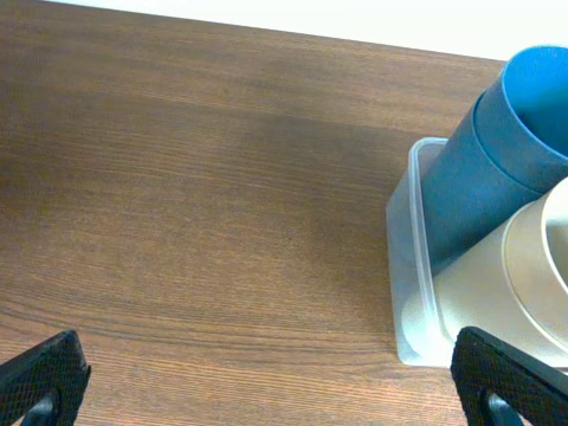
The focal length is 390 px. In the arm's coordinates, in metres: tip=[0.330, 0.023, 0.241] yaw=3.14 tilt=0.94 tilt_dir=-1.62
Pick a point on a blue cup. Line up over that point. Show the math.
Blue cup: pixel (562, 116)
Going straight down, the gripper lands at: (251, 394)
Error right in the image ~ 0.208 m
Error up in the image ~ 0.169 m
Image right, in the arm's axes = (cos(yaw), sin(yaw)) = (cos(3.14), sin(3.14)) = (-1.000, 0.002)
Image up, in the arm's axes = (-sin(yaw), cos(yaw)) = (-0.002, -1.000)
Move = error right * image right + error up * image up = 0.208 * (-1.000, 0.002) + 0.169 * (-0.002, -1.000) = (-0.208, -0.169) m
Goal = tip + move = (0.330, 0.023) + (-0.208, -0.169) = (0.122, -0.146) m
Distance to move = sqrt((-0.208)**2 + (-0.169)**2) = 0.268 m
Lined up before the move (within 0.02 m)? 0.268 >= 0.02, so no
